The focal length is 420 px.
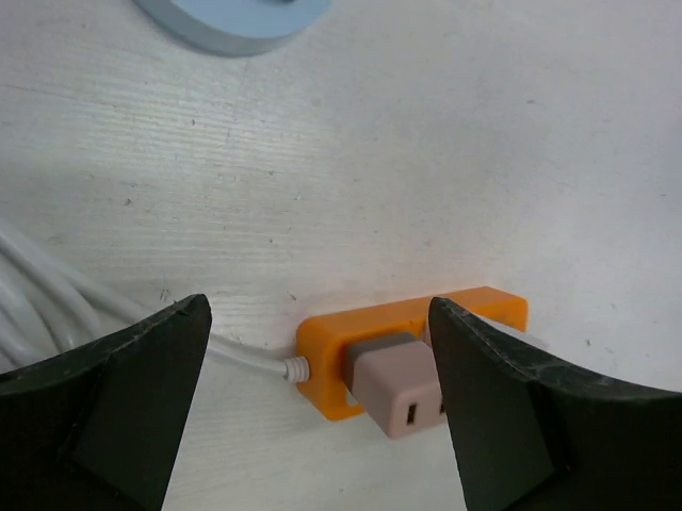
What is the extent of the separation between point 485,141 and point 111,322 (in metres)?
0.246

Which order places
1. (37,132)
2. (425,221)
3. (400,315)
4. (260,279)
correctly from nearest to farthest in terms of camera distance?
(37,132) → (260,279) → (400,315) → (425,221)

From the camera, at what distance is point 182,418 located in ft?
0.414

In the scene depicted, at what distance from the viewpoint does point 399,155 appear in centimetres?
24.6

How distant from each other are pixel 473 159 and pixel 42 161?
0.238 meters

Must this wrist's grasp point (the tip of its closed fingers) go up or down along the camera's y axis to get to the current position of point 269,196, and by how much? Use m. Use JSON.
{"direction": "up", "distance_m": 0.049}

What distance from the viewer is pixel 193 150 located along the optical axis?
0.191 m

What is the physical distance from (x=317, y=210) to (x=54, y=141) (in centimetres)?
12.1

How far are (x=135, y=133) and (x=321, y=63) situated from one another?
0.097 meters

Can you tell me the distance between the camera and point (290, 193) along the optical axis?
21.8 cm

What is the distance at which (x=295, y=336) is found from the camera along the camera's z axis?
235 mm

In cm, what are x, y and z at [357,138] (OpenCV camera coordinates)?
(1.4, -6.7, 23.1)

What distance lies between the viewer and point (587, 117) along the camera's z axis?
32.6 centimetres

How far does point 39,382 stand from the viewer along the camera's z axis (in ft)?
0.238

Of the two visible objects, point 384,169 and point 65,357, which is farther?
point 384,169

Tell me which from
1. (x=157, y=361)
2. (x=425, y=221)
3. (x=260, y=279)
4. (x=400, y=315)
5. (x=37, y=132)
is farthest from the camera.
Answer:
(x=425, y=221)

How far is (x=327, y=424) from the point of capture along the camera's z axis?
257mm

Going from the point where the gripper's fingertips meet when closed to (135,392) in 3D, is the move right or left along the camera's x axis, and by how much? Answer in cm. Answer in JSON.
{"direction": "left", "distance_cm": 4.1}

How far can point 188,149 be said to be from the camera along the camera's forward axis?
190 millimetres

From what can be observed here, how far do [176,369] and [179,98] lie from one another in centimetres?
12.3

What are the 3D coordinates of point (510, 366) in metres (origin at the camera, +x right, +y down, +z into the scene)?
(0.036, 0.022, 0.084)

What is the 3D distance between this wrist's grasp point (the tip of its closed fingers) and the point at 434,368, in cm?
7.5

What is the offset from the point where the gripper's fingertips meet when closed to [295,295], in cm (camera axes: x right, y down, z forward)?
(-1.5, 0.3, 8.1)

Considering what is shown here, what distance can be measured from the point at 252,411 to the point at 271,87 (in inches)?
6.71

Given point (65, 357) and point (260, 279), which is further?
point (260, 279)

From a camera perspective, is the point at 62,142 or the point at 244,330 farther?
the point at 244,330

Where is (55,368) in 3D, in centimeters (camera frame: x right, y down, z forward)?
(-5.6, 2.2, 8.3)
